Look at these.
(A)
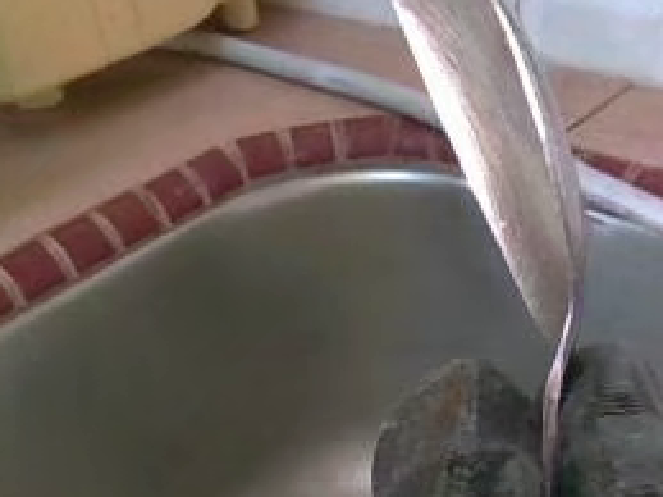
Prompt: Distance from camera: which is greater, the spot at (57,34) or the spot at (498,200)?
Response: the spot at (57,34)

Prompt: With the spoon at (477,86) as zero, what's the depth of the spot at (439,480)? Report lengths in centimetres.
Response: -3.9 cm

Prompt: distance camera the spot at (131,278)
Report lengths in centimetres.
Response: 35.0 cm

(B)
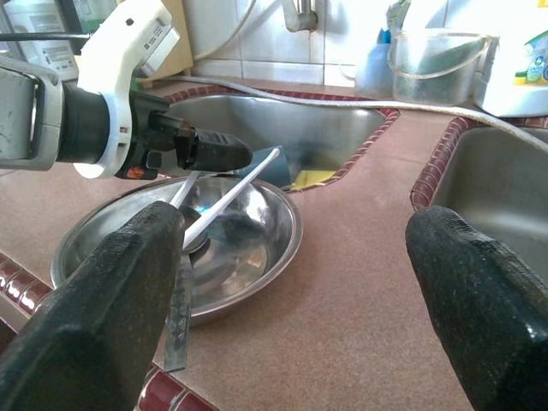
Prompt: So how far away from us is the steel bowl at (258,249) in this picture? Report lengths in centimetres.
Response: 23.5 cm

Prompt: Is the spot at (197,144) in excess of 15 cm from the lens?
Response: yes

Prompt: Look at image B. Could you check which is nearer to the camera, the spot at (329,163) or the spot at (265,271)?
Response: the spot at (265,271)

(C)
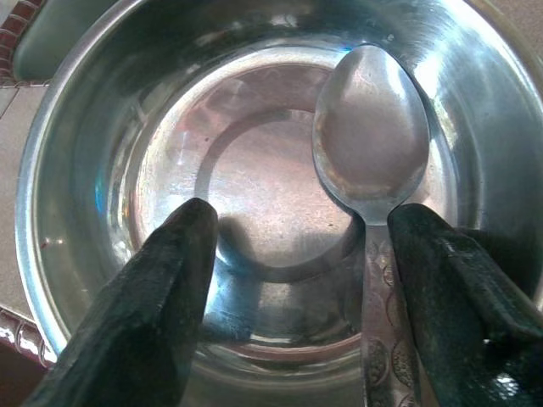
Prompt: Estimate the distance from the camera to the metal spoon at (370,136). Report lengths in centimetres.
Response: 11.5 cm

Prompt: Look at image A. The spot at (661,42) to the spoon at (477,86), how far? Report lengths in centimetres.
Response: 29.8 cm

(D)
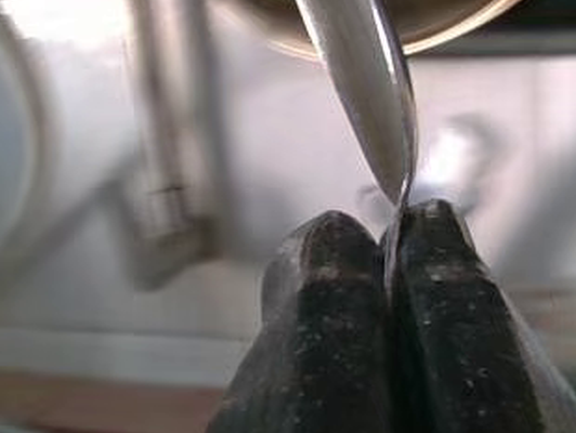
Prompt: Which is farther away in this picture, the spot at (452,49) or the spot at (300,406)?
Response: the spot at (452,49)

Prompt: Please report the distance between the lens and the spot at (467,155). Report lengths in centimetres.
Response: 33.0 cm

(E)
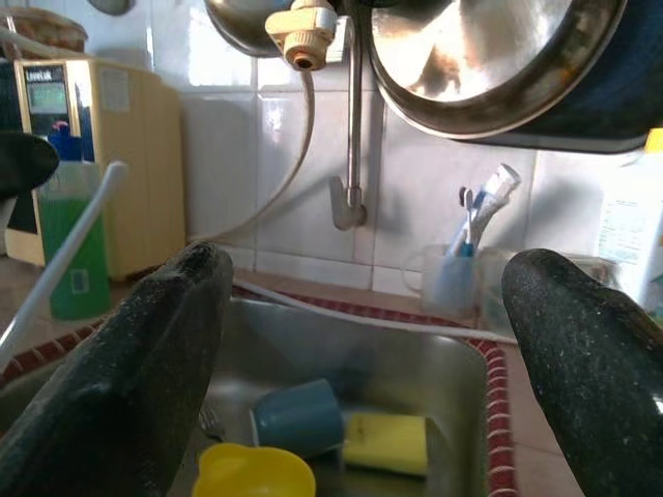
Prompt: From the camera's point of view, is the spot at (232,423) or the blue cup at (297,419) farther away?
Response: the spot at (232,423)

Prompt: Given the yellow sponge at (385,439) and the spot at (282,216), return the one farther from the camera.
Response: the spot at (282,216)

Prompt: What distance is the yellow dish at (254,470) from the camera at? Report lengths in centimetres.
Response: 40.2 cm

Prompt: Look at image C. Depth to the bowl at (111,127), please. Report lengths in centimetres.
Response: 13.1 cm

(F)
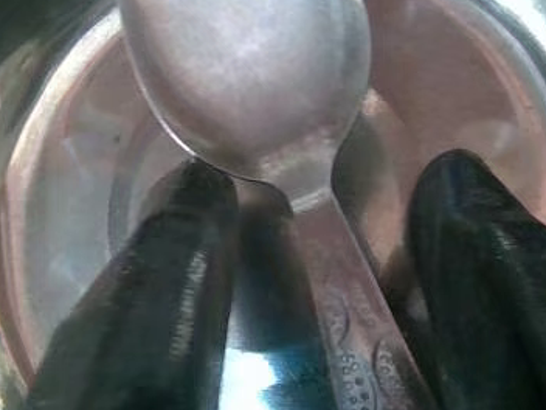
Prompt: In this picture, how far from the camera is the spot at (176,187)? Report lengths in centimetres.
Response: 10.4 cm

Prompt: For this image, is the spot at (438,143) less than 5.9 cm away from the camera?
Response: no

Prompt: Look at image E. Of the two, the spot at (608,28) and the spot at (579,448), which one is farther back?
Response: the spot at (608,28)

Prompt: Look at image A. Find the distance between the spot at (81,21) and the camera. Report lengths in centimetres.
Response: 39.4 cm

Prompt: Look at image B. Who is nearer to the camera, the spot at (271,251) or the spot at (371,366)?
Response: the spot at (371,366)

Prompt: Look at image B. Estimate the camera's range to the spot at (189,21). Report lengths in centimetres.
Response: 73.7 cm

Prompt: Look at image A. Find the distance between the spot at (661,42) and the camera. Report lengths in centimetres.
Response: 38.1 cm

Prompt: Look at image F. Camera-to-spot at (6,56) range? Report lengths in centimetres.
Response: 13.3 cm

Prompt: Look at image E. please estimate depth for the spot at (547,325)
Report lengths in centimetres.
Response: 8.1 cm

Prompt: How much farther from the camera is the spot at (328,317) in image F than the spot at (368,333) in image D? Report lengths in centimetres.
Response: 2.1 cm

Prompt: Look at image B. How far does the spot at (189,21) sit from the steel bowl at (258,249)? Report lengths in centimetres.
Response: 67.2 cm

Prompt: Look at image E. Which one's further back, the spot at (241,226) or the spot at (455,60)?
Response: the spot at (241,226)

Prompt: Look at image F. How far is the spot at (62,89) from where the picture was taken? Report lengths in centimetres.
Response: 14.1 cm

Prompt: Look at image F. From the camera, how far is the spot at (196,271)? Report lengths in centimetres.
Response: 7.5 cm

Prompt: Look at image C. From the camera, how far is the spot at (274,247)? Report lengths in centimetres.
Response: 12.5 cm

